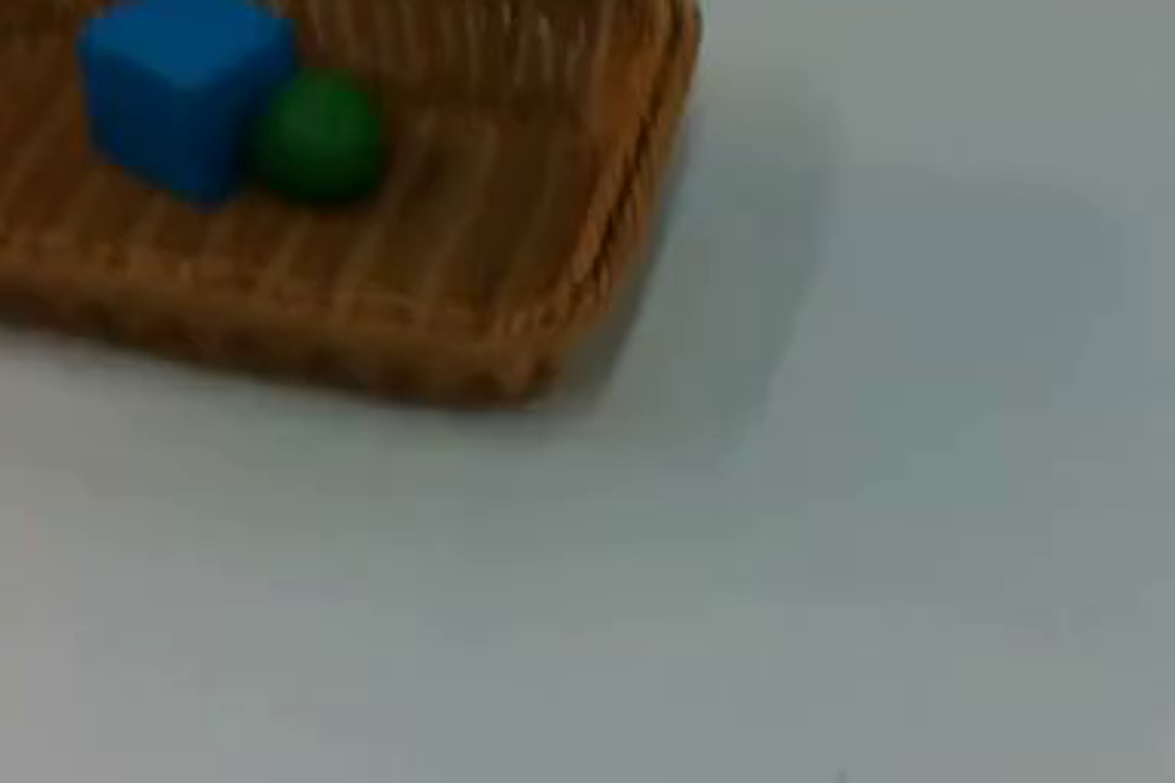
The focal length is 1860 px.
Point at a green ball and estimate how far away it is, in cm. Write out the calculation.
Pixel: (316, 148)
Endpoints: (249, 137), (384, 137)
Size in the image = 384 − 249 = 135 px
Real size ≈ 4.4 cm
Depth = focal length × real size ÷ size in the image = 1860 × 4.4 ÷ 135 = 60.6 cm
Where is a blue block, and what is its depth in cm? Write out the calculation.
Pixel: (179, 59)
Endpoints: (84, 31), (251, 115)
Size in the image = √((251 − 84)² + (115 − 31)²) = 187 px
Real size ≈ 5.9 cm
Depth = focal length × real size ÷ size in the image = 1860 × 5.9 ÷ 187 = 58.7 cm
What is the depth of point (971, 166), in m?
0.67
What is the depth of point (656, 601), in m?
0.53
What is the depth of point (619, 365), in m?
0.60
